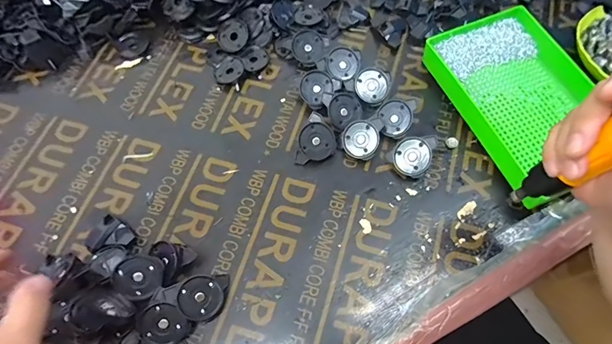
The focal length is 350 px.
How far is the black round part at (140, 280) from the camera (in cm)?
34.6
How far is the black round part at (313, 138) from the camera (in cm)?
42.2
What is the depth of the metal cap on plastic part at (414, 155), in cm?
41.7
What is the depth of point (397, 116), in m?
0.427
